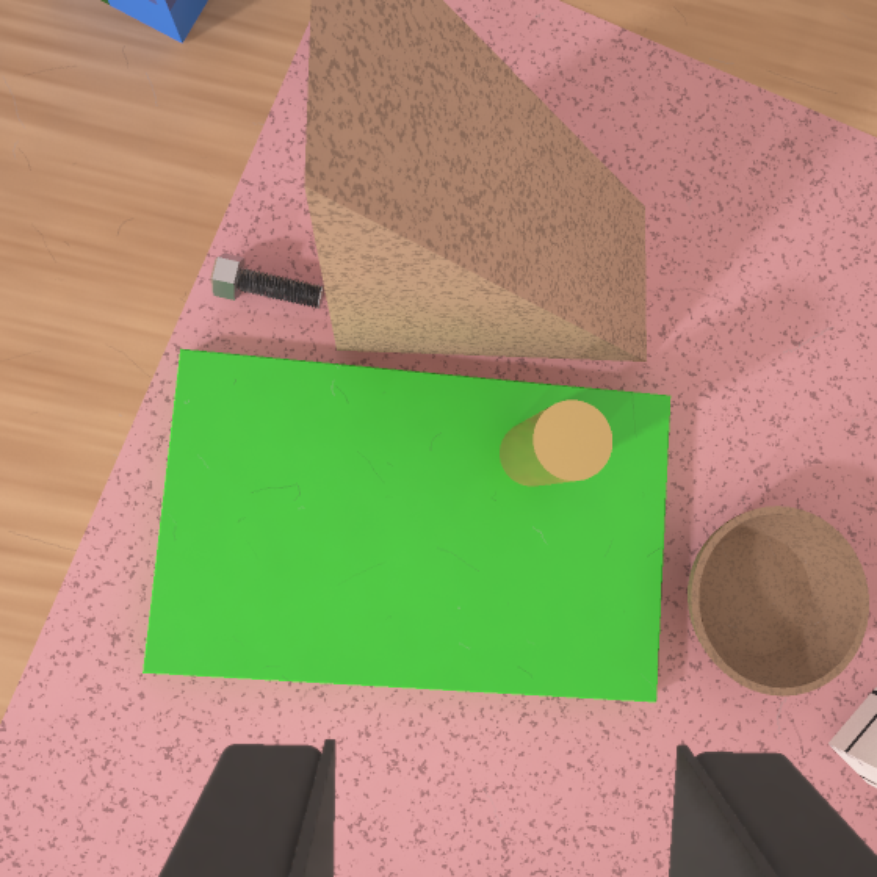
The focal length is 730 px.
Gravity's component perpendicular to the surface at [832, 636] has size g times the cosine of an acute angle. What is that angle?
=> approx. 67°
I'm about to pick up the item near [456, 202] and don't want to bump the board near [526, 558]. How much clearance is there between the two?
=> approx. 0.006 meters
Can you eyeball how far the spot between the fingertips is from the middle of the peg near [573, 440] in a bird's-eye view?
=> approx. 0.063 meters
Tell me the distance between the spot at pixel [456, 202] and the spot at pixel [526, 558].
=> approx. 0.120 meters
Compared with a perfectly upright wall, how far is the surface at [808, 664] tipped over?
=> approx. 22°
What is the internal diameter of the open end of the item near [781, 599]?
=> approx. 0.053 meters
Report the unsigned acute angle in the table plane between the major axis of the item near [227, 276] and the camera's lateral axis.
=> approx. 12°
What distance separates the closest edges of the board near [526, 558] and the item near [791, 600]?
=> approx. 0.008 meters
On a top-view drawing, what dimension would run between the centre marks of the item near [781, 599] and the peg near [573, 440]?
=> approx. 0.089 meters
